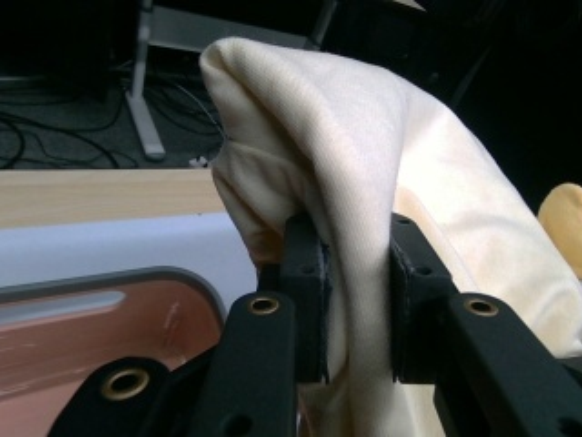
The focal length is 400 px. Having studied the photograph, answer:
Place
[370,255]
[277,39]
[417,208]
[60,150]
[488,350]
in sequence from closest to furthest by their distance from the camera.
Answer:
[488,350] < [370,255] < [417,208] < [60,150] < [277,39]

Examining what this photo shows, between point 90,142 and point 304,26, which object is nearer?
point 90,142

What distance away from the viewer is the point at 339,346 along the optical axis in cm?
9.1

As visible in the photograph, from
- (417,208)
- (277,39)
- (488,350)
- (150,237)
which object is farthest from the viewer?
(277,39)

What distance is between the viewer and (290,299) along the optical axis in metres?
0.07

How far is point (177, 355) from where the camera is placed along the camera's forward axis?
0.32 m

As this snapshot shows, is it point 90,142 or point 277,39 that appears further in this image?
point 277,39

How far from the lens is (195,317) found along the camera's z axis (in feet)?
0.97

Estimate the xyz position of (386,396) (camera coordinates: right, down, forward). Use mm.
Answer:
(21, 39, 85)

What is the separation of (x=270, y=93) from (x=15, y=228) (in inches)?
14.26

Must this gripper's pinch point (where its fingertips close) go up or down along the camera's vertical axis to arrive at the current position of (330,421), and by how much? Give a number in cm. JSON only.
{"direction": "down", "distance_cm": 4.1}

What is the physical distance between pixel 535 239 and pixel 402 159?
0.07 m

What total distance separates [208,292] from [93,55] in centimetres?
130.2

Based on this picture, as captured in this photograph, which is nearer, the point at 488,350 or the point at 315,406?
the point at 488,350

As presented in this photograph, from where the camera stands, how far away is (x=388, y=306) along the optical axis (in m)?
0.09

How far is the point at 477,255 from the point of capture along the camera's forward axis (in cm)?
15.1

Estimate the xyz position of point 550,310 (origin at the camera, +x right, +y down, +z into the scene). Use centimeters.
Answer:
(9.3, 3.3, 13.6)

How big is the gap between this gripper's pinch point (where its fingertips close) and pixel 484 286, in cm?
6.1

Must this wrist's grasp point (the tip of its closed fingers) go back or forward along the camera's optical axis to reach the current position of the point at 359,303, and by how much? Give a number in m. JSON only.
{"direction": "back", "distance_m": 0.025}

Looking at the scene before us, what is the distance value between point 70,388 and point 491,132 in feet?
5.25

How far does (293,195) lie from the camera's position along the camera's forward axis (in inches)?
4.37

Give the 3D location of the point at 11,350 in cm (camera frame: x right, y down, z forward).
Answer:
(-18.2, 8.6, 26.7)

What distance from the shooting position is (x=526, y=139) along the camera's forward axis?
1379 mm

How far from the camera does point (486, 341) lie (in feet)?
0.20

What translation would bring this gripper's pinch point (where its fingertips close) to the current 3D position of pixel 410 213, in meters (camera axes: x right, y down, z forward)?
(0.025, -0.009, 0.020)

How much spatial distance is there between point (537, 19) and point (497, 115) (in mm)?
346
